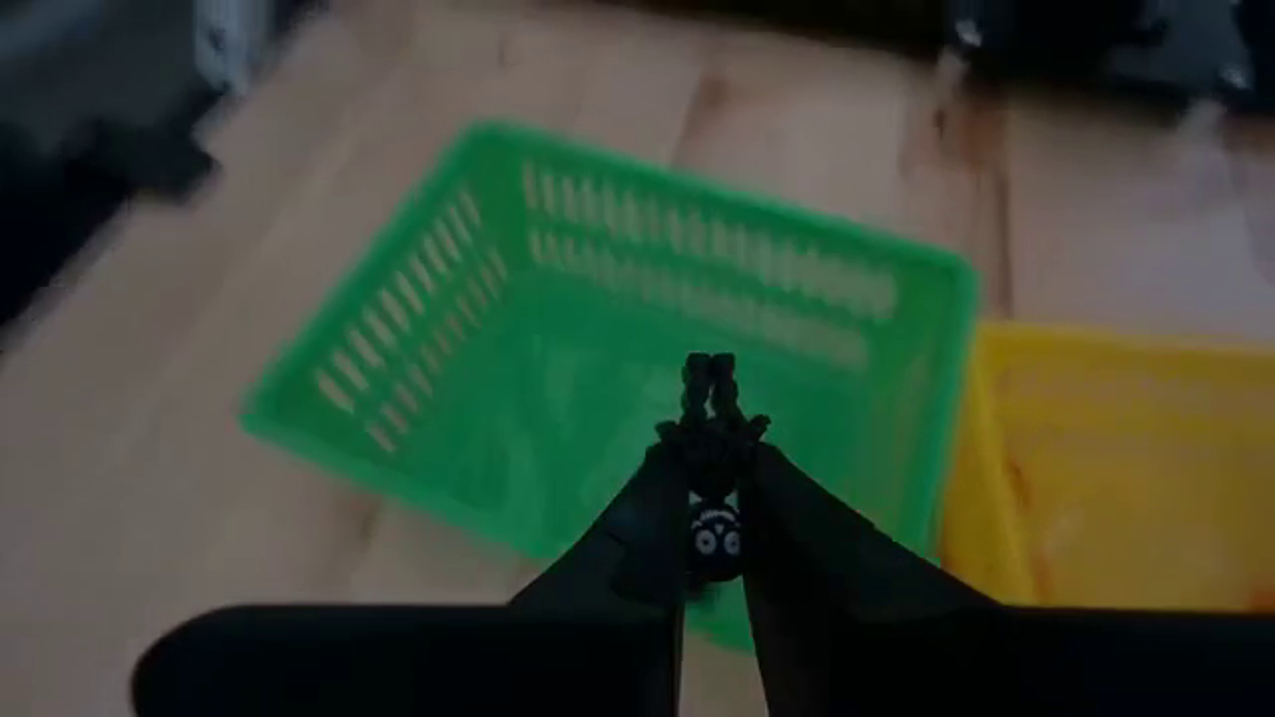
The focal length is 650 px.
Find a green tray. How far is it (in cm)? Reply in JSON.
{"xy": [471, 385], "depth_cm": 21.3}
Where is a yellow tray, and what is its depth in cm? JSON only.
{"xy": [1108, 514], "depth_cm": 19.2}
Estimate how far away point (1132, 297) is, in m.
0.238
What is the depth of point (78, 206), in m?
0.242
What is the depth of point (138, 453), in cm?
20.0
